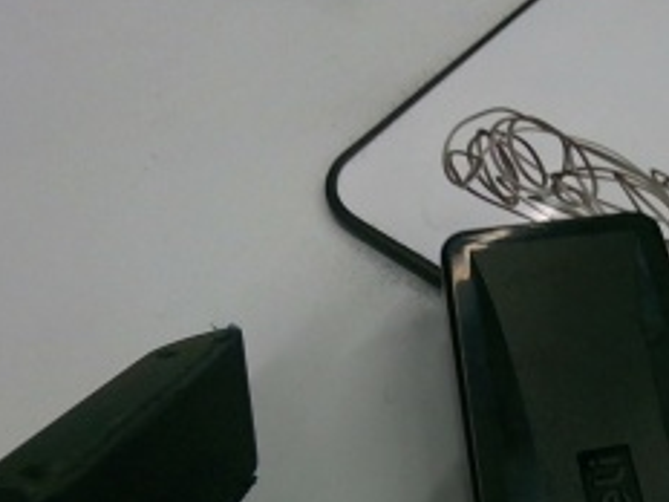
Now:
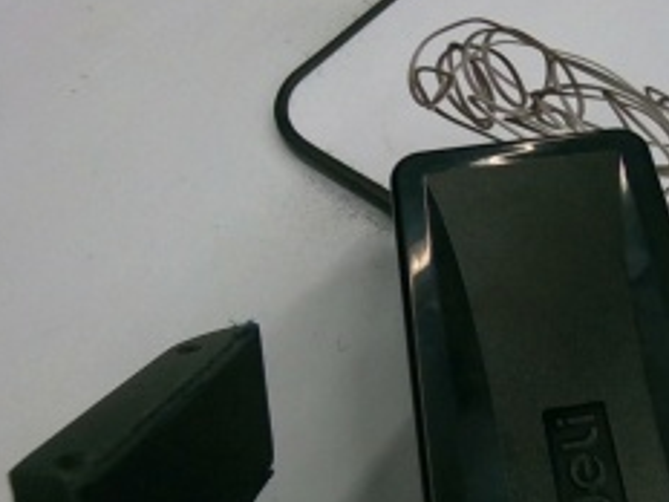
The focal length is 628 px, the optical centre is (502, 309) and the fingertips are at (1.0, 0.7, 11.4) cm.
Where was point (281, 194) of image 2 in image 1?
[330, 261]
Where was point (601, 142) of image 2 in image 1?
[621, 224]
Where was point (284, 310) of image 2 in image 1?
[334, 364]
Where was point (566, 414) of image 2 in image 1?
[597, 456]
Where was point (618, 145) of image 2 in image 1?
[635, 227]
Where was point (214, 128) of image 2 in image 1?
[270, 202]
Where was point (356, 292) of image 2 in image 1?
[399, 350]
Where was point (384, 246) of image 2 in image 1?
[425, 309]
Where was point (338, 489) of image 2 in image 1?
out of view
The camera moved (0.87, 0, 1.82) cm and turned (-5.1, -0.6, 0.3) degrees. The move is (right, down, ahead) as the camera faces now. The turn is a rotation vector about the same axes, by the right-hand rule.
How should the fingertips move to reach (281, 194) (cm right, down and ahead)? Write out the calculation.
In image 1: (330, 261)
Lens distortion: small
Corrected for the turn = (330, 261) rotated by (5.1, 0.6, -0.3) degrees = (335, 205)
Parallax in x = 335 - 281 = 54 px
Pixels from centre = 335 - 502 = -167 px
Depth = (focal length × move right - pixels from centre × move ahead) / parallax = (628 × 0.87 - (-167) × 1.82) / 54 = (546.36 - (-303.94)) / 54 = 850.3 / 54 = 15.7 cm
Right of the camera = (x - centre x) × depth / focal length = (281 - 502) × 15.7 / 628 = -5.5 cm
Down from the camera = (y - centre y) × depth / focal length = (194 - 309) × 15.7 / 628 = -2.9 cm
From the fingertips = (right, down, depth) - fingertips = (-5.5, -2.9, 15.7) - (1.0, 0.7, 11.4) = (-6.5, -3.6, 4.3) cm
Between the fingers? no
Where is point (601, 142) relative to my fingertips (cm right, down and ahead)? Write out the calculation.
In image 1: (621, 224)
Lens distortion: small
Corrected for the turn = (621, 224) rotated by (5.1, 0.6, -0.3) degrees = (629, 165)
Parallax in x = 629 - 601 = 28 px
Pixels from centre = 629 - 502 = 127 px
Depth = (focal length × move right - pixels from centre × move ahead) / parallax = (628 × 0.87 - 127 × 1.82) / 28 = (546.36 - 231.14) / 28 = 315.22 / 28 = 11.3 cm
Right of the camera = (x - centre x) × depth / focal length = (601 - 502) × 11.3 / 628 = 1.8 cm
Down from the camera = (y - centre y) × depth / focal length = (142 - 309) × 11.3 / 628 = -3.0 cm
From the fingertips = (right, down, depth) - fingertips = (1.8, -3.0, 11.3) - (1.0, 0.7, 11.4) = (0.8, -3.7, -0.1) cm
Between the fingers? no
